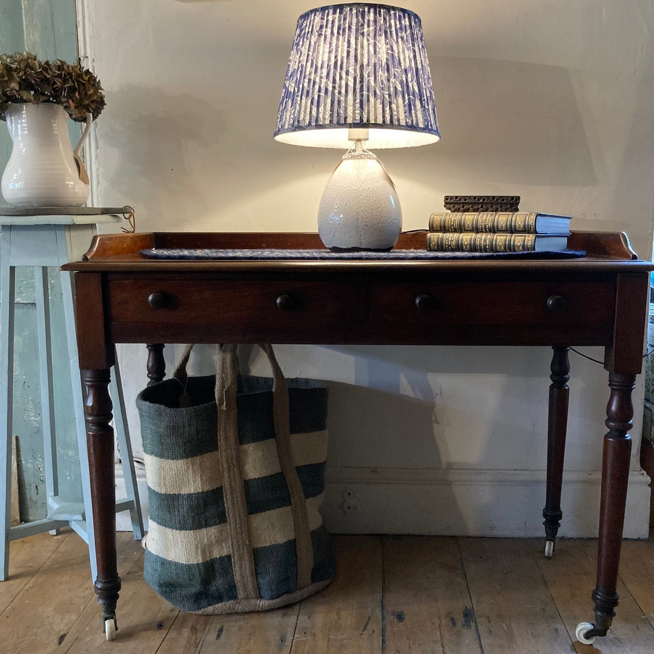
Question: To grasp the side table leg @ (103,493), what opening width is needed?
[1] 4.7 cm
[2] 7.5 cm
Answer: 1

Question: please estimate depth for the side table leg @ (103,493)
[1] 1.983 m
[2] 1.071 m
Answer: 1

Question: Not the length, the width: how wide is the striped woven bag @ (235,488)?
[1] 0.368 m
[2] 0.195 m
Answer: 1

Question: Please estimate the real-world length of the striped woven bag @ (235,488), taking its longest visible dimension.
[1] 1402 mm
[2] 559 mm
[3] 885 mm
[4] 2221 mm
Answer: 2

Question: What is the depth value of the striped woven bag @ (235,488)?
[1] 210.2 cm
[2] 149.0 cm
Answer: 1

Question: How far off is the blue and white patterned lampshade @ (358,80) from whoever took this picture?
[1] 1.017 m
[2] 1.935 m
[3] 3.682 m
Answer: 2

